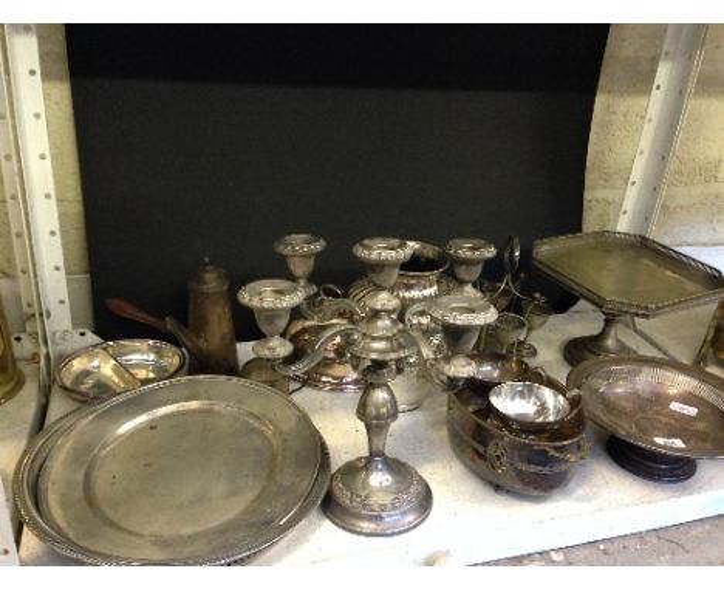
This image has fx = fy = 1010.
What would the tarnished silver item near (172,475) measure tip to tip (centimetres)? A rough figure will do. 35 cm
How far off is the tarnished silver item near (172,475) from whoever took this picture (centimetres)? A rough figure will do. 114 cm
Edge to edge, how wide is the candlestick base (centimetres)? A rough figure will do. 12 cm
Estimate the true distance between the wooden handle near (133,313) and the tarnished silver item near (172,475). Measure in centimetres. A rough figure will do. 23 cm
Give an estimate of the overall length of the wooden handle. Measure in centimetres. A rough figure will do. 9 cm
